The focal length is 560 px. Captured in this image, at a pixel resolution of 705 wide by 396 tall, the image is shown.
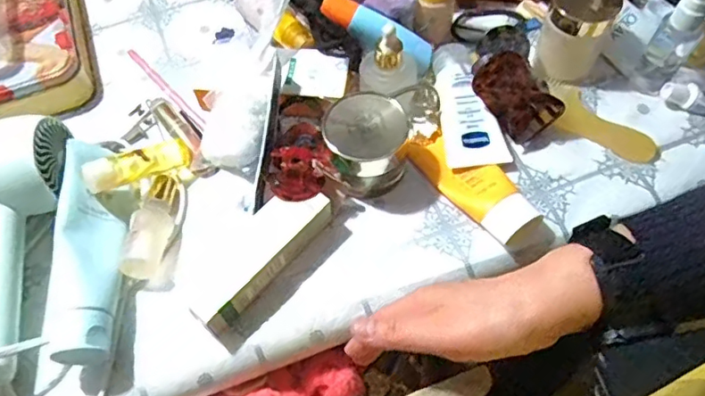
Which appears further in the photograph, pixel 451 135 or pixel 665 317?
pixel 451 135

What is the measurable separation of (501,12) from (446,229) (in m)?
0.246

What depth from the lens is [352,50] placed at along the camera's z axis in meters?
0.497

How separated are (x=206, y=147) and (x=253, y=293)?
124 mm

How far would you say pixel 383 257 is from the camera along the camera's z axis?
44.1 centimetres

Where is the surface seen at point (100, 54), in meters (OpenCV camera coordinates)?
(-0.246, -0.140, 0.548)

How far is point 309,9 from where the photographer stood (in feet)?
1.767

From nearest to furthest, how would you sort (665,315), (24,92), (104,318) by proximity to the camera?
1. (665,315)
2. (104,318)
3. (24,92)

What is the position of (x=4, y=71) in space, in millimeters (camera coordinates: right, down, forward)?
(-298, -108, 481)

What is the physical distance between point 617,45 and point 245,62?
13.23 inches

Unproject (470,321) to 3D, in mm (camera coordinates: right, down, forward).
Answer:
(67, 70, 317)

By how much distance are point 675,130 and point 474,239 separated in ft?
0.673

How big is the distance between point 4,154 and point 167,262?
13.8 cm

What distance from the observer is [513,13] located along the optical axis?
552mm

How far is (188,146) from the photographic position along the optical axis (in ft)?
1.543

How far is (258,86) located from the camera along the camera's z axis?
1.533 ft

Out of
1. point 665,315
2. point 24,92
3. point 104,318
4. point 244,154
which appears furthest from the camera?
point 24,92

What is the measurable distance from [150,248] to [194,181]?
0.252ft

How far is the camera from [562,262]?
0.317m

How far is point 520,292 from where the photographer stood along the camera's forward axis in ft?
1.033

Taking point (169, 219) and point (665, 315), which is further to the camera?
point (169, 219)

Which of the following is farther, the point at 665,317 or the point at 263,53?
the point at 263,53

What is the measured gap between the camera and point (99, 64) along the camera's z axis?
54.1 cm
